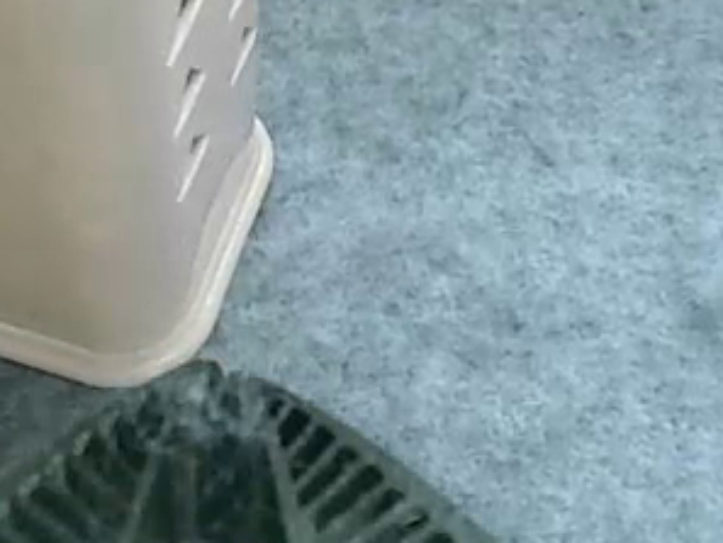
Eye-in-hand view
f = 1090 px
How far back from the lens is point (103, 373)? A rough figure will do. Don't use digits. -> Twenty centimetres.
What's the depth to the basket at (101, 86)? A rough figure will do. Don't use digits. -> Fourteen centimetres.
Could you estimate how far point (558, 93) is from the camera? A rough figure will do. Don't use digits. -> Twenty-five centimetres.
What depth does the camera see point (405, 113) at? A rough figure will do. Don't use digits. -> Twenty-four centimetres.
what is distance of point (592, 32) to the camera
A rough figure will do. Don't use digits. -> Twenty-six centimetres.
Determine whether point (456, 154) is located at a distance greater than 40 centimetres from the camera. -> No.
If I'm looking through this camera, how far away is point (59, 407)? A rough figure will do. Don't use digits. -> Twenty centimetres.
